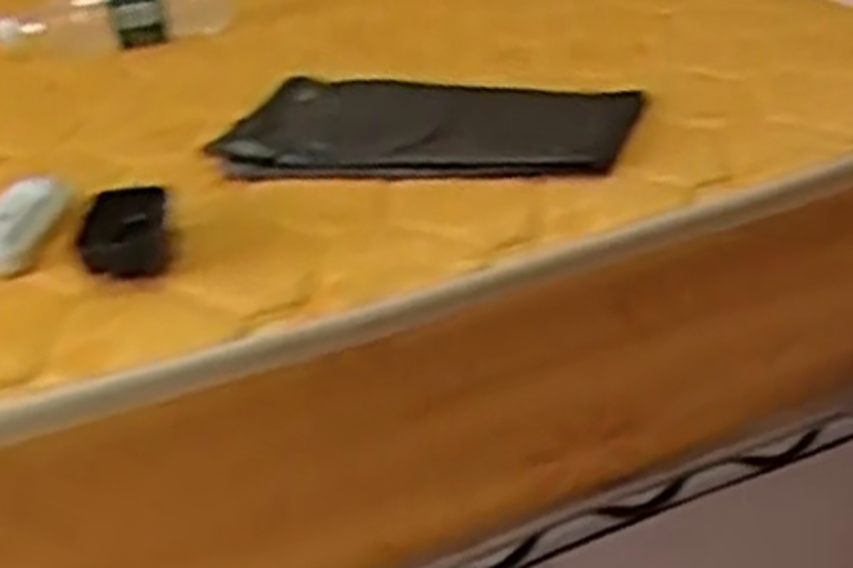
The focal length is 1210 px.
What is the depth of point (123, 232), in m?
0.763
